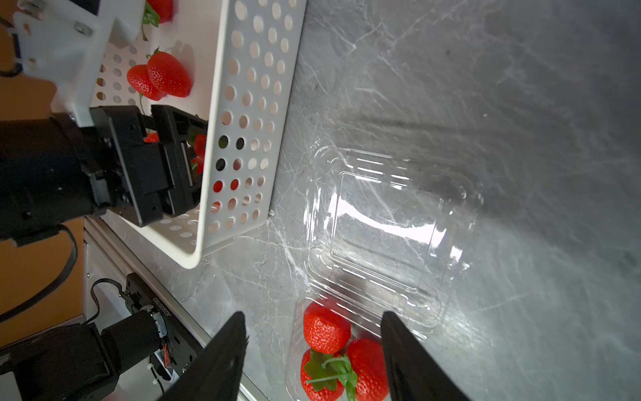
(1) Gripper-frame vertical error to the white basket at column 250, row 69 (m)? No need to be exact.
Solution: Move 0.09 meters up.
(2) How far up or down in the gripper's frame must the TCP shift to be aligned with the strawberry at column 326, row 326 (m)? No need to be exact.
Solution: It's 0.07 meters down in the gripper's frame.
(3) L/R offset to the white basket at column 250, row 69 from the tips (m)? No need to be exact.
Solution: Something like 0.05 meters to the left.
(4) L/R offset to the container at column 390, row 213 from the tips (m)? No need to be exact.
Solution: Something like 0.06 meters to the right.
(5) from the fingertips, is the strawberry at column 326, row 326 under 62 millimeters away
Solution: No
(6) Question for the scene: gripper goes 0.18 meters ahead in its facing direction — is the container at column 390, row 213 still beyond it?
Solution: No
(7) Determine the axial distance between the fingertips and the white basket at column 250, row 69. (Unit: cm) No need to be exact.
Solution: Something like 11 centimeters.
